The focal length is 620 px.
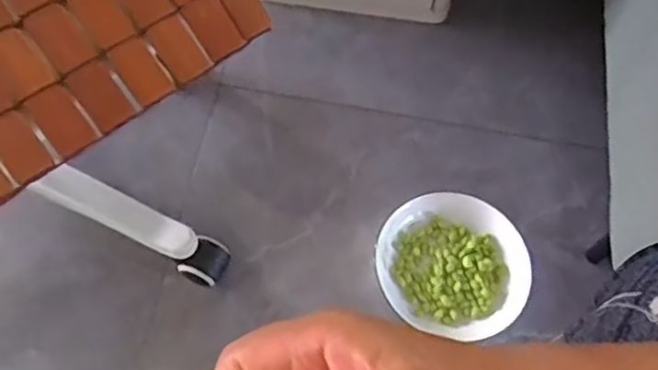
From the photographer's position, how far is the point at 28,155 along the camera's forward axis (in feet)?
1.18

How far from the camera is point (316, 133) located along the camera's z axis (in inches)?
33.27

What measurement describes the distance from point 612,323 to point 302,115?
576mm

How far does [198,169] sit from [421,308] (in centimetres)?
33.8

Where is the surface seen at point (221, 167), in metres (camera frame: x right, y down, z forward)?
(-0.141, -0.024, 0.810)

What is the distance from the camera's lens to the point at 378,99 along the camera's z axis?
90.4 centimetres

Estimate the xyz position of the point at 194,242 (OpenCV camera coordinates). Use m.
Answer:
(-0.151, 0.064, 0.691)

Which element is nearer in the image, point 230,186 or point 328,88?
point 230,186

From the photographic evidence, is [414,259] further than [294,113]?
No

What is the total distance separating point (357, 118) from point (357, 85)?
7.1 centimetres

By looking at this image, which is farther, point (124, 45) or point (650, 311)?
point (124, 45)

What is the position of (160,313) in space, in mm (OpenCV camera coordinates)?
(-199, 151, 726)

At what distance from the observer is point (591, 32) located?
858mm

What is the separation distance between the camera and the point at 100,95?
38.0 centimetres

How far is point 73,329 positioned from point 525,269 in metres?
0.54

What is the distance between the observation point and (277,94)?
0.87 m

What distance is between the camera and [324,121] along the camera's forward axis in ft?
2.81

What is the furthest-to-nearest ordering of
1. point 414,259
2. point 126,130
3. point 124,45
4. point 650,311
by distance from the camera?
point 126,130 → point 414,259 → point 124,45 → point 650,311

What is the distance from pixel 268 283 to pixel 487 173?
0.33 meters

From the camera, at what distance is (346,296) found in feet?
2.46

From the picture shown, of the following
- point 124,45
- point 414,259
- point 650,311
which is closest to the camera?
point 650,311

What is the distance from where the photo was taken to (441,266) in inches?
29.45

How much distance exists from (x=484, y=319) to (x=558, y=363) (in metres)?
0.51
